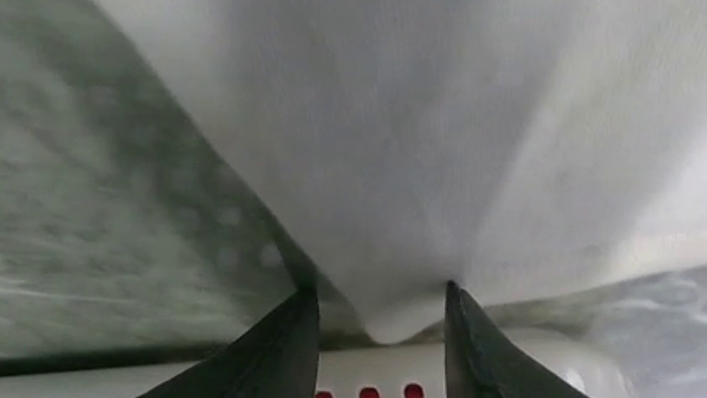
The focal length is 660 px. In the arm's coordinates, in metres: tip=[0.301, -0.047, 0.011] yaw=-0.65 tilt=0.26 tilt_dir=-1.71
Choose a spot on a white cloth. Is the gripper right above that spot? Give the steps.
White cloth: pixel (521, 59)
Spot straight below the gripper: (378, 291)
Offset right in the image ≈ 0.020 m
Offset up in the image ≈ 0.077 m
Image right, in the arm's axes = (cos(yaw), sin(yaw)) = (cos(-0.65), sin(-0.65)) = (0.796, -0.605)
Image up, in the arm's axes = (-sin(yaw), cos(yaw)) = (0.605, 0.796)
Move = offset right × image right + offset up × image up = 0.020 × (0.796, -0.605) + 0.077 × (0.605, 0.796) = (0.063, 0.049) m
Goal = tip + move = (0.301, -0.047) + (0.063, 0.049) = (0.364, 0.002) m
Length of the move = √(0.063² + 0.049²) = 0.080 m
Lined up (within 0.02 m)? 0.080 ≥ 0.02, so no
